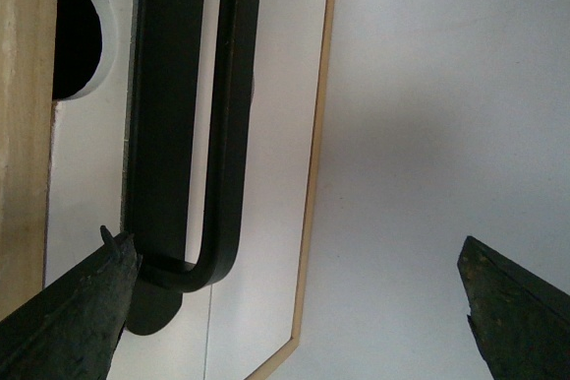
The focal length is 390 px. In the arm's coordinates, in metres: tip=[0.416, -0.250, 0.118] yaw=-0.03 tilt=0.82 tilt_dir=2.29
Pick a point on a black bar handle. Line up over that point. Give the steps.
Black bar handle: pixel (227, 100)
Going straight down, the gripper lands at: (433, 216)
Gap right in the picture ≈ -0.027 m
Gap up in the picture ≈ 0.041 m
Picture right, in the arm's axes = (cos(yaw), sin(yaw)) = (cos(-0.03), sin(-0.03)) = (1.000, -0.030)
Picture up, in the arm's axes = (-sin(yaw), cos(yaw)) = (0.030, 1.000)
Move = gap right × picture right + gap up × picture up = -0.027 × (1.000, -0.030) + 0.041 × (0.030, 1.000) = (-0.026, 0.042) m
Goal = tip + move = (0.416, -0.250) + (-0.026, 0.042) = (0.390, -0.208) m
Length of the move = √((-0.026)² + 0.042²) = 0.049 m
Lined up before the move (within 0.02 m)? 0.049 ≥ 0.02, so no
